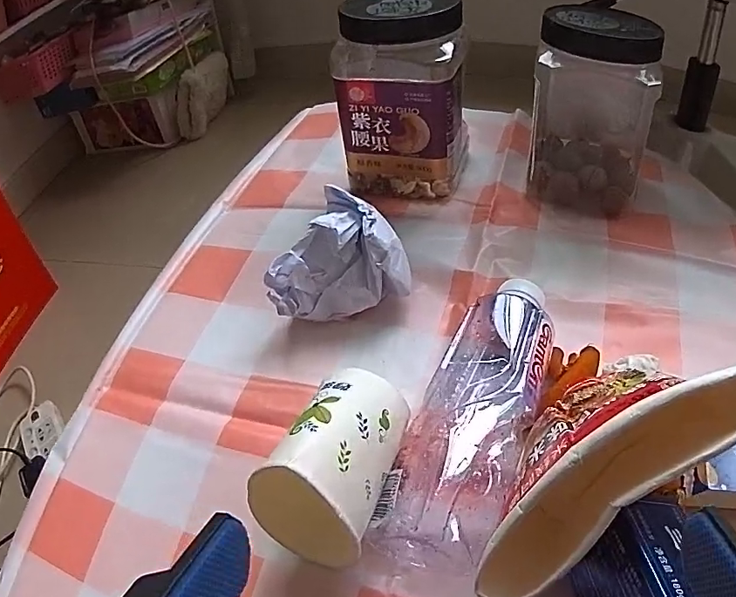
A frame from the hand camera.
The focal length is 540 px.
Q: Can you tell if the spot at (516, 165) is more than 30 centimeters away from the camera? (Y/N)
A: Y
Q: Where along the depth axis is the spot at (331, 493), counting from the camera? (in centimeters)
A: About 20.7 centimeters
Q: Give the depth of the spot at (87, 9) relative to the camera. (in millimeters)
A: About 961 millimeters
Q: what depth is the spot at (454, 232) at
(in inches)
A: About 16.1 inches
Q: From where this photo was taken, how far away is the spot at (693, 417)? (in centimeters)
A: About 16.5 centimeters
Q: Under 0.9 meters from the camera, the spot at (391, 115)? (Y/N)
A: Y
